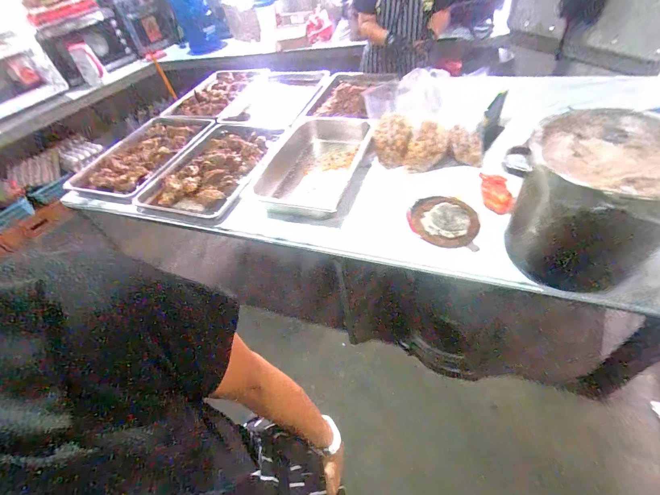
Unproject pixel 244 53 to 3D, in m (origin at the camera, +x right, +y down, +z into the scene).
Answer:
(-0.607, -1.375, 2.190)

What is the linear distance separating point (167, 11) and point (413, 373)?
8.717ft

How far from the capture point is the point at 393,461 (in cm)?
132.5

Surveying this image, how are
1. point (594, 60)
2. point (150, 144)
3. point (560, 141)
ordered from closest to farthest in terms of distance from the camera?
1. point (560, 141)
2. point (150, 144)
3. point (594, 60)

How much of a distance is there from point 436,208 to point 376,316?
0.663m

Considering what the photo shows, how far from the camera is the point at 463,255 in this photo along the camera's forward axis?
42.56 inches

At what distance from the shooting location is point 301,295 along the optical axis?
1466mm

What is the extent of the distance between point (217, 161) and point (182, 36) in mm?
1425

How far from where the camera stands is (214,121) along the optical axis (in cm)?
140.5

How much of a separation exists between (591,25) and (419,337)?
205.9 centimetres

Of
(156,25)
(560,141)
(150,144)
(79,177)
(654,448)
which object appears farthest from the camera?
(156,25)

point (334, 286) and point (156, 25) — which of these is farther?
point (156, 25)

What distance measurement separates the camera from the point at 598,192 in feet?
1.742

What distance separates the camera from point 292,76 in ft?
5.474

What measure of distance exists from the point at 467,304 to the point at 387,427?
0.658 meters

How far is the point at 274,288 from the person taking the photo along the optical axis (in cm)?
147.1

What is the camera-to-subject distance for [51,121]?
2.074 metres

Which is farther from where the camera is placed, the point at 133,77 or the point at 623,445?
the point at 133,77

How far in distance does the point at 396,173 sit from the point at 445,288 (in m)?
0.555

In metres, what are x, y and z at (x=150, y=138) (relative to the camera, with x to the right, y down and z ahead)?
(-0.822, -0.501, 1.415)

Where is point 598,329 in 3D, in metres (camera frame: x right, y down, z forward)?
(0.979, 0.297, 1.127)

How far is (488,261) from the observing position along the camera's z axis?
42.08 inches

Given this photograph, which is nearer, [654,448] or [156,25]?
[654,448]
